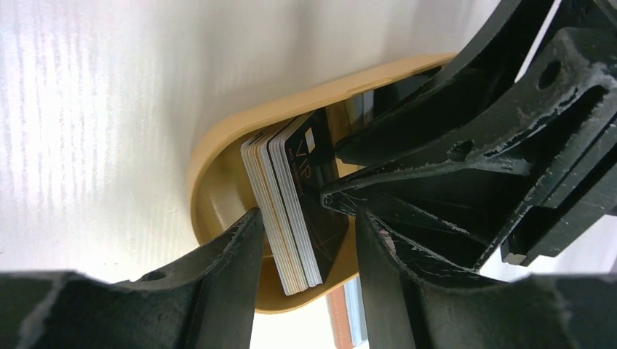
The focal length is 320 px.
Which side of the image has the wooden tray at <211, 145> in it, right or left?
Left
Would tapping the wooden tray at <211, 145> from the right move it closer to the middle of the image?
No
